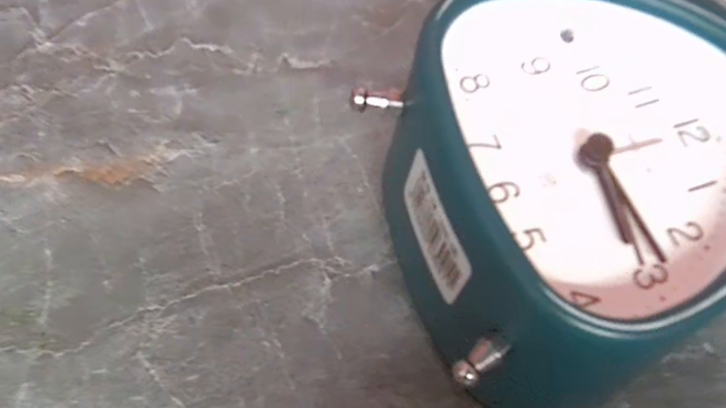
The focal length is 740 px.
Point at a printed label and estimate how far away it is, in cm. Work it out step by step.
Pixel: (424, 203)
Opposite edges: (408, 170), (460, 290)
Span in the image = sqrt((460 - 408)^2 + (290 - 170)^2) = 131 px
Physical span: about 2.9 cm
Distance from the camera = focal length * physical span / span in the image = 740 * 2.9 / 131 = 16.4 cm
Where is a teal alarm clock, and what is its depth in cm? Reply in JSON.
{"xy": [614, 193], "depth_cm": 15.8}
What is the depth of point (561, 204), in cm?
16.0
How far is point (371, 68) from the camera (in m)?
0.230
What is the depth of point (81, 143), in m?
0.230
